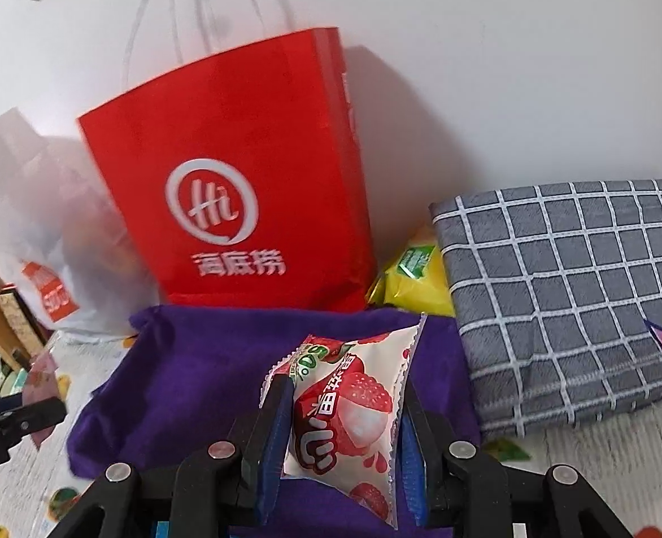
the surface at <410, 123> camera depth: 323 millimetres.
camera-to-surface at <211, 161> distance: 246 millimetres.
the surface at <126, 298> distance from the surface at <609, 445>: 507 millimetres.
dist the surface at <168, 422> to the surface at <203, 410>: 40 millimetres.
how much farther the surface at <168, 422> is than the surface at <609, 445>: 98 millimetres.
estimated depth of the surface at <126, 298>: 357 millimetres.
